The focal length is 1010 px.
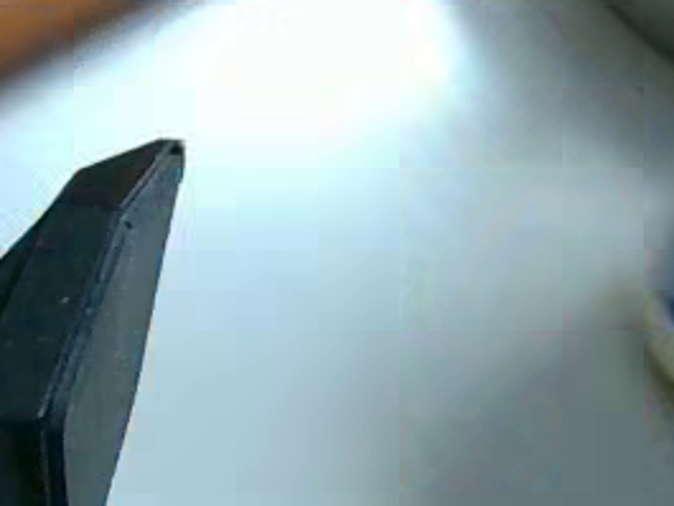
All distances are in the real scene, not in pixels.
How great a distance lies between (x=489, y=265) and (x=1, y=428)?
0.156 m

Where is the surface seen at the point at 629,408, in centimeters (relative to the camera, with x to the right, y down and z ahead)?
(5.6, 3.0, 19.4)

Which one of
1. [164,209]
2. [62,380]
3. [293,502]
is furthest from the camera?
[293,502]

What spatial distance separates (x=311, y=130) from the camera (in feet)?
0.804

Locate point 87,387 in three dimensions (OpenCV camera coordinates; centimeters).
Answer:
(-1.9, 1.0, 8.0)

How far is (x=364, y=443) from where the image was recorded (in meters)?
0.185

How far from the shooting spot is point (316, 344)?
0.200 meters

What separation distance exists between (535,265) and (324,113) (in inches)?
2.64

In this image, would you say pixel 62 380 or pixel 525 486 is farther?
pixel 525 486

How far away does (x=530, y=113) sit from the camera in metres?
0.259

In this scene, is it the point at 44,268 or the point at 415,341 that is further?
the point at 415,341

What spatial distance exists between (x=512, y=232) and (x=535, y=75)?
0.064m

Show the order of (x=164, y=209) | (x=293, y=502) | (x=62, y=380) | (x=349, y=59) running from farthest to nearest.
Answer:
(x=349, y=59)
(x=293, y=502)
(x=164, y=209)
(x=62, y=380)

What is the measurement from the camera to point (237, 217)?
22.2 centimetres

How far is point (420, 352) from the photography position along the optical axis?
7.89 inches

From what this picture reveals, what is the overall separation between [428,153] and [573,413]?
0.078 m

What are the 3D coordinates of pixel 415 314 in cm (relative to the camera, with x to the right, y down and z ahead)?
(1.6, 1.2, 20.7)

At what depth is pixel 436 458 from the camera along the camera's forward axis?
0.604ft

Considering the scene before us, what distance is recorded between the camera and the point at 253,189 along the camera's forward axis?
229 millimetres

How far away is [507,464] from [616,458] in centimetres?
2.1

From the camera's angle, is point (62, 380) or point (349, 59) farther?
point (349, 59)

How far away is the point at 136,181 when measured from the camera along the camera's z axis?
0.097 metres

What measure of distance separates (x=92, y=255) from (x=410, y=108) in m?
0.179
